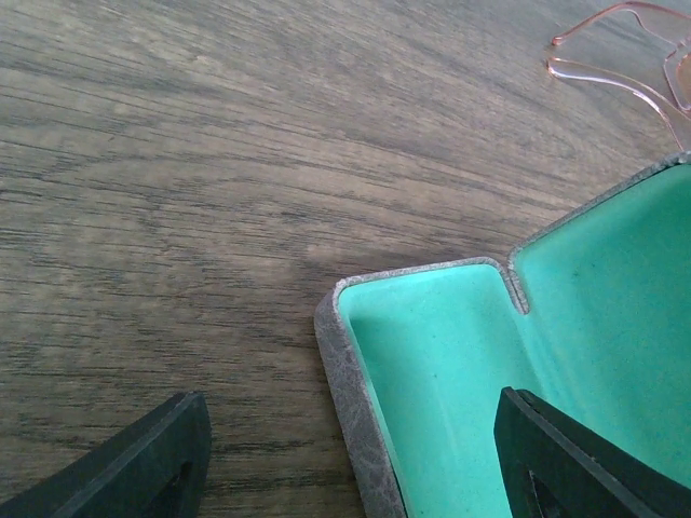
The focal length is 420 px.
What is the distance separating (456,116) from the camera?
189 mm

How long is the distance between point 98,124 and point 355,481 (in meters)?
0.120

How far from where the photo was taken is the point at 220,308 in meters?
0.112

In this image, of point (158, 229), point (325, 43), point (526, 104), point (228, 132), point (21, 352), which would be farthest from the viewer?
point (526, 104)

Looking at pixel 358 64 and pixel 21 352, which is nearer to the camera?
pixel 21 352

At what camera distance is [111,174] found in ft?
0.370

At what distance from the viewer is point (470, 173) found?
17.9cm

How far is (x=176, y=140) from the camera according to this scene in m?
0.125

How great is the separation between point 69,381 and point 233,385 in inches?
1.40

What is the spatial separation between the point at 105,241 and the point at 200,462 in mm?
59

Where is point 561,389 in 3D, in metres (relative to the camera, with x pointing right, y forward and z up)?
(0.061, 0.121, -0.036)

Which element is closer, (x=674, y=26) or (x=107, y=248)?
(x=107, y=248)

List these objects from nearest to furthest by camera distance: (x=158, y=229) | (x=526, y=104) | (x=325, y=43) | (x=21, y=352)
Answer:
(x=21, y=352) → (x=158, y=229) → (x=325, y=43) → (x=526, y=104)

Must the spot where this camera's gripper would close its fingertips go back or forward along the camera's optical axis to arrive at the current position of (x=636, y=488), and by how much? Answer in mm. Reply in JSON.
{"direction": "back", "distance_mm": 40}

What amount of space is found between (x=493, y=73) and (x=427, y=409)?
0.588ft

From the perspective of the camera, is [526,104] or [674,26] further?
[674,26]

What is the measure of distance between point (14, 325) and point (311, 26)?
14.7 centimetres

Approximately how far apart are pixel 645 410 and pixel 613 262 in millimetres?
38

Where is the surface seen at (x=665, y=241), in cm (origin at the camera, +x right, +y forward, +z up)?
(7.6, 10.1, 0.5)

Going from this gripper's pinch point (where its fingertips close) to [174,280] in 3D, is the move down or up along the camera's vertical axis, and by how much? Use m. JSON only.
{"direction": "up", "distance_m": 0.030}

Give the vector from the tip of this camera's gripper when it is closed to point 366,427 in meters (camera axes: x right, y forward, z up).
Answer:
(0.003, 0.004, -0.004)

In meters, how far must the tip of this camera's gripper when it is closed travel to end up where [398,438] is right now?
0.023

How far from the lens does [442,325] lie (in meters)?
0.122

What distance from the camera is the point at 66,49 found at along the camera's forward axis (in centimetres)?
12.1

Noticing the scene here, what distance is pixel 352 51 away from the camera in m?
0.176

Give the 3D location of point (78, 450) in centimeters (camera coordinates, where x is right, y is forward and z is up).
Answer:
(-5.7, 8.8, -4.0)

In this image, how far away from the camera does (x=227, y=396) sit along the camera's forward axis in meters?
0.105
